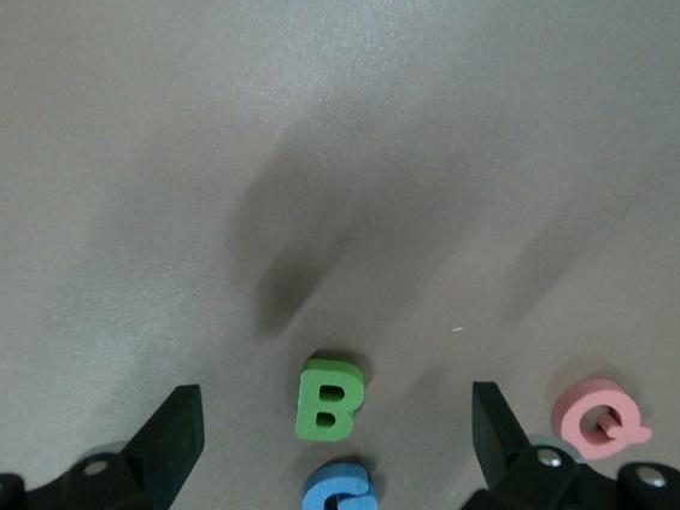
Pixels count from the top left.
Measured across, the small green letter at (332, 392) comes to 2.4 centimetres.
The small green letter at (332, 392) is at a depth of 18.6 centimetres.
